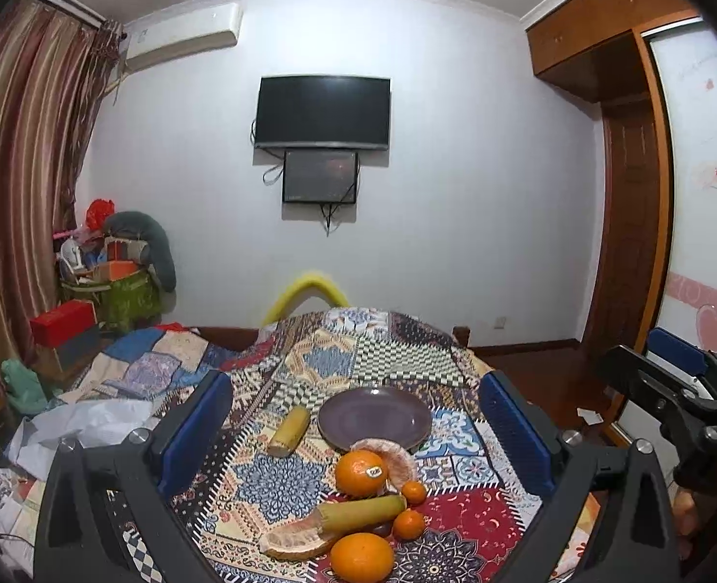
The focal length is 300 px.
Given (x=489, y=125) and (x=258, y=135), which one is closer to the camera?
(x=258, y=135)

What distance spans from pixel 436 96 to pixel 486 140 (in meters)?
0.404

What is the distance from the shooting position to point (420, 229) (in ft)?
5.490

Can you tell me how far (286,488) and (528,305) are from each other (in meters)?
2.046

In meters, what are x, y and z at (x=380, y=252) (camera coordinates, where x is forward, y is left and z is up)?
(1.694, -0.127, 0.224)

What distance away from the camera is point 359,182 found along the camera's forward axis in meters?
1.574

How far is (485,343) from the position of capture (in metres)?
1.943

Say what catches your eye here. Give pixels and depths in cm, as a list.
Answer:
- sugarcane stick (361,512): 25.7 cm
- quilt-covered bed (132,368): 77.2 cm
- patchwork-covered table (385,359): 74.9 cm
- dark purple plate (374,418): 49.8 cm

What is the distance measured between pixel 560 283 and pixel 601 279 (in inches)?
14.40

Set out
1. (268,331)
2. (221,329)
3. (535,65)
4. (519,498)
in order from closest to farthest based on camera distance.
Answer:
1. (519,498)
2. (268,331)
3. (221,329)
4. (535,65)

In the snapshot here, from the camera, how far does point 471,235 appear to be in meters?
1.708

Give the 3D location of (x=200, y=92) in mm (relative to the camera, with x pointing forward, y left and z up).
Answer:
(1328, 956, 1201)

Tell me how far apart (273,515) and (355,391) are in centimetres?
31.0

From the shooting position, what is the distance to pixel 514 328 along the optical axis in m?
1.938

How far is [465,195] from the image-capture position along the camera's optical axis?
64.39 inches

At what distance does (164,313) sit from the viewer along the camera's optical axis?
1667mm

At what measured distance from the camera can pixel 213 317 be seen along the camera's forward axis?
1.707 metres

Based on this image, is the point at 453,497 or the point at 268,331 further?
the point at 268,331
